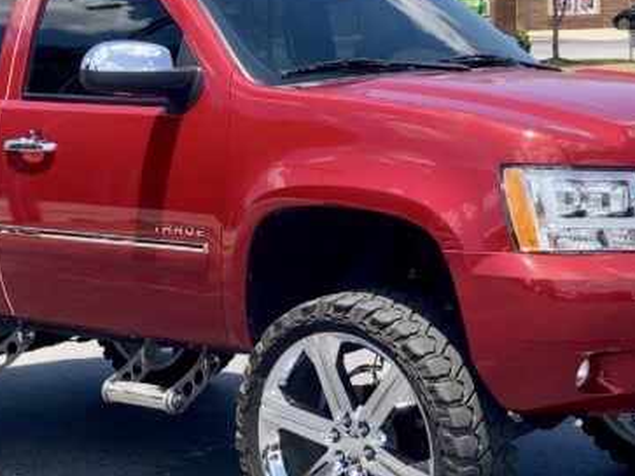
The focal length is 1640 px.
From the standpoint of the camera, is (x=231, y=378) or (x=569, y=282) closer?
(x=569, y=282)

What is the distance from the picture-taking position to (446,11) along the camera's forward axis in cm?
625

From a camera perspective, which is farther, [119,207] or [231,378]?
[231,378]

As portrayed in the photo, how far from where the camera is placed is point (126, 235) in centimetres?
545

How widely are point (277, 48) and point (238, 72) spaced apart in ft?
1.04

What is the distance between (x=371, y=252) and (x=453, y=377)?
797mm

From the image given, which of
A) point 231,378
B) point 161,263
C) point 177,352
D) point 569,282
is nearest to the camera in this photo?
point 569,282

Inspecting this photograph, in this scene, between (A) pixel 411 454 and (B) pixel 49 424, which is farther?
(B) pixel 49 424

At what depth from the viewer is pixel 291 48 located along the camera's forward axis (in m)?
5.57

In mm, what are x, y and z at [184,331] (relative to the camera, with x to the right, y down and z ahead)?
(-441, 310, 5432)

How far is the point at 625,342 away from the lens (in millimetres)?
4486

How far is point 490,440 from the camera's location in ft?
15.3

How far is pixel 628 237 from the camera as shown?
14.9ft

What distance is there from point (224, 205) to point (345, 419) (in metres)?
0.79

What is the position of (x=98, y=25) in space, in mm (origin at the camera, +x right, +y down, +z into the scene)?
(-774, -752, 5781)

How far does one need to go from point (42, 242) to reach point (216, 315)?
798 mm

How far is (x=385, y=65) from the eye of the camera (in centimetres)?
550

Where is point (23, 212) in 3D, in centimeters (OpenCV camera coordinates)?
(-104, -9, 578)

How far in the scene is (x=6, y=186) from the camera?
229 inches

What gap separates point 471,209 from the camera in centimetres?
458

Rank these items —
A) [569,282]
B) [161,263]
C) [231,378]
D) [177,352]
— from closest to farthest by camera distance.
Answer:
1. [569,282]
2. [161,263]
3. [177,352]
4. [231,378]

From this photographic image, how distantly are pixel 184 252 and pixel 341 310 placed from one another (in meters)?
0.72

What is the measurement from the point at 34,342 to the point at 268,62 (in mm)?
1632
